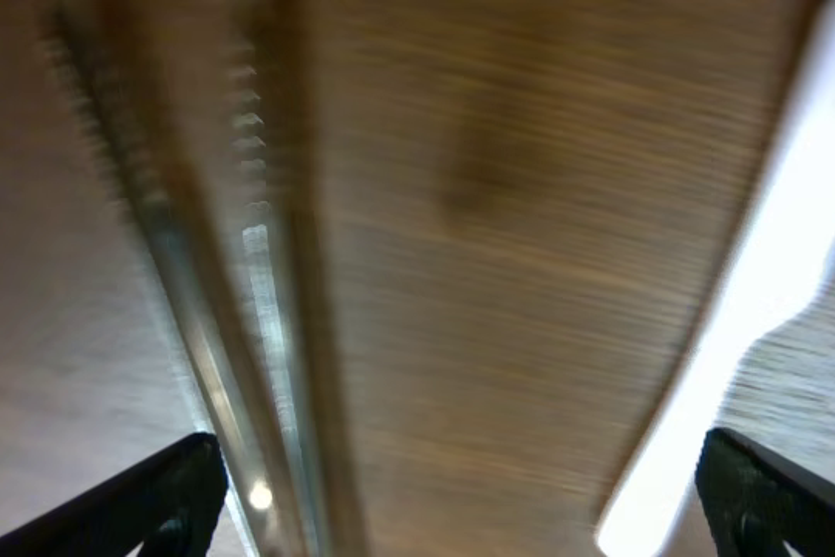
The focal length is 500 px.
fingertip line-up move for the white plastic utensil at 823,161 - right 82 mm, up 46 mm
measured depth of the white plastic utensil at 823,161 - 113 mm
